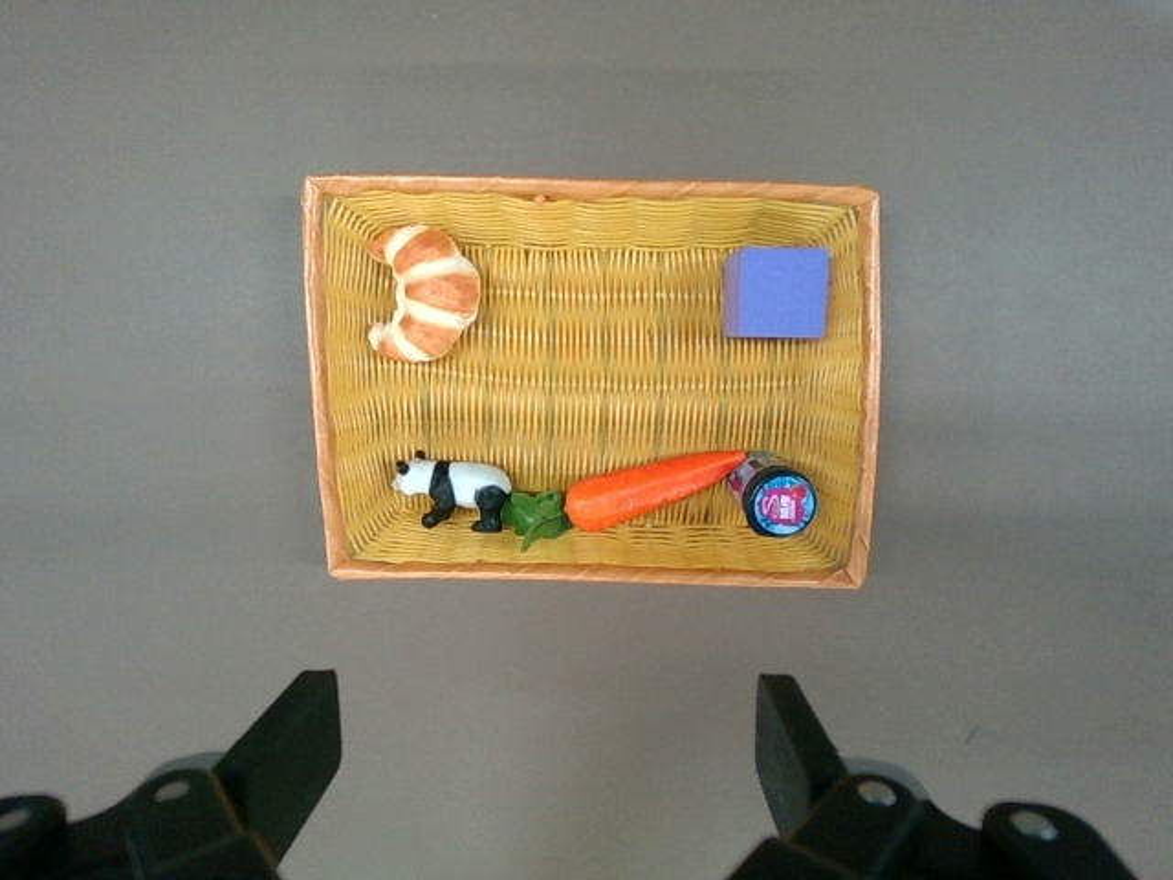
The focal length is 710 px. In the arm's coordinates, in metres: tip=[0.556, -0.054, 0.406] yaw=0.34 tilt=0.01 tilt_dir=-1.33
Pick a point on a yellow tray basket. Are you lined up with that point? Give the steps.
Yellow tray basket: at (596, 365)
Spot straight below the gripper: (580, 477)
Offset right in the image: about 0.014 m
Offset up in the image: about 0.085 m
Image right, in the arm's axes = (cos(yaw), sin(yaw)) = (cos(0.34), sin(0.34)) = (0.943, 0.333)
Image up, in the arm's axes = (-sin(yaw), cos(yaw)) = (-0.333, 0.943)
Move = offset right * image right + offset up * image up = 0.014 * (0.943, 0.333) + 0.085 * (-0.333, 0.943) = (-0.015, 0.085) m
Target = tip + move = (0.556, -0.054) + (-0.015, 0.085) = (0.541, 0.031) m
Length of the move = sqrt((-0.015)^2 + 0.085^2) = 0.086 m
Lined up (within 0.02 m)? 0.086 >= 0.02, so no
